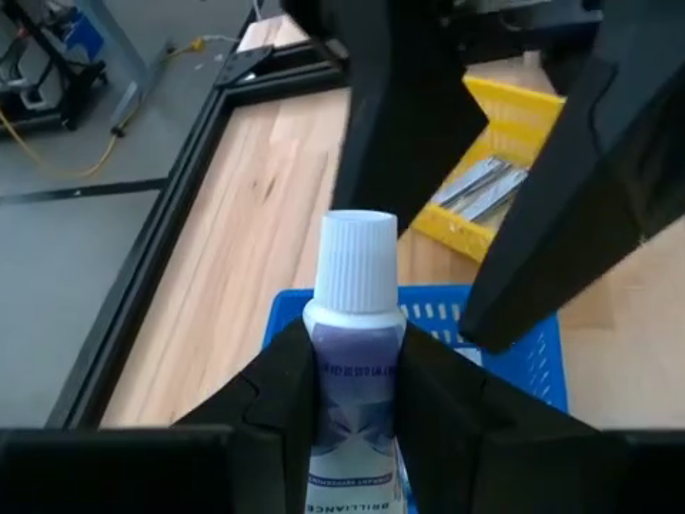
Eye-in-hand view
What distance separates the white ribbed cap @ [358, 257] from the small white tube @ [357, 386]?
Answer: Roughly 2.4 cm.
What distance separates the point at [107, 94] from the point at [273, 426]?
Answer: Roughly 310.6 cm.
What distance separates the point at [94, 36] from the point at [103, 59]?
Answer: Roughly 13.9 cm.
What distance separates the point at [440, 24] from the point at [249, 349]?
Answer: Roughly 26.2 cm.
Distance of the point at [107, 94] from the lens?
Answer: The depth is 265.5 cm.
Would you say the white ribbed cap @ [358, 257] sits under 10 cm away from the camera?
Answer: yes
